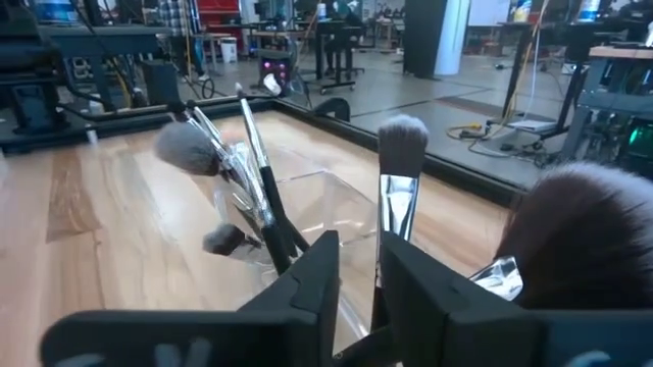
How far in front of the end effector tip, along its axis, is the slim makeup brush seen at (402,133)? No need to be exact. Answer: Along where the gripper points, the separation between its tips and the slim makeup brush seen at (402,133) is 4 cm.
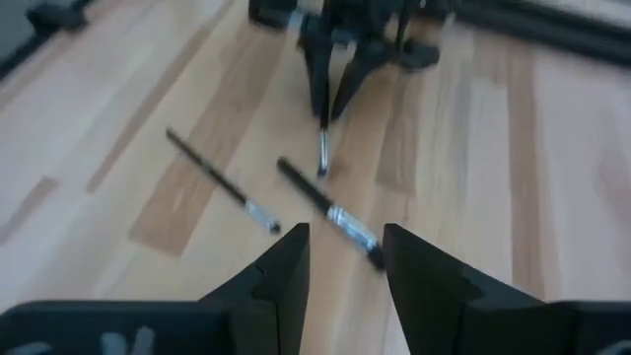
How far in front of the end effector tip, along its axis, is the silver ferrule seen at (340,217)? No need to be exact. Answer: Along where the gripper points, the separation between its tips and the silver ferrule seen at (340,217) is 15 cm.
